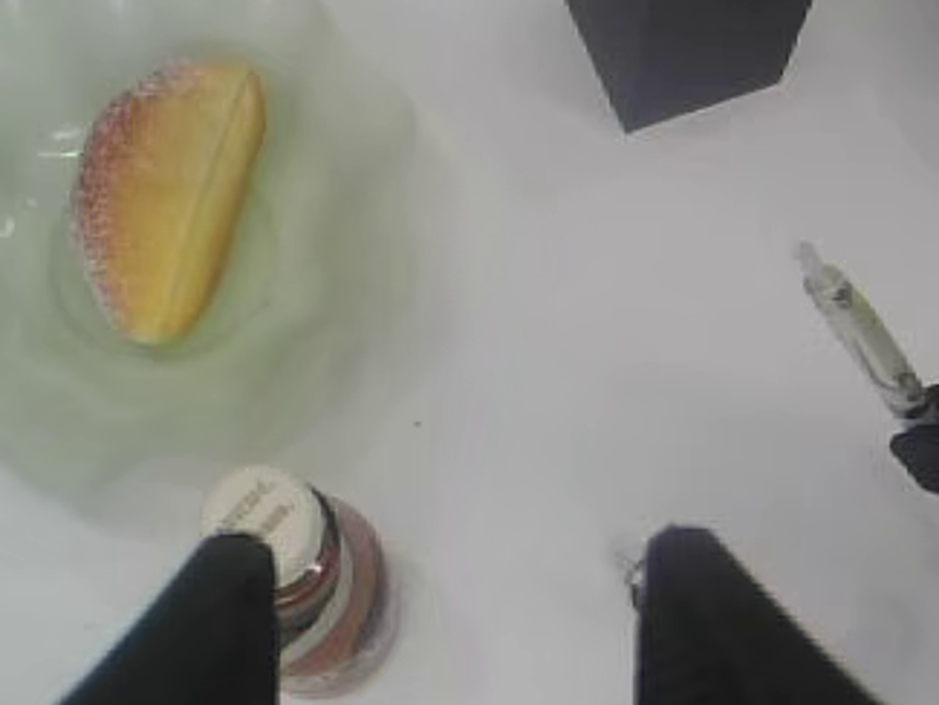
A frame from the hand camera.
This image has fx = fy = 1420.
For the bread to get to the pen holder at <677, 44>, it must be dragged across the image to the right.
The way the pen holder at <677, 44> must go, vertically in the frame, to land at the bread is down.
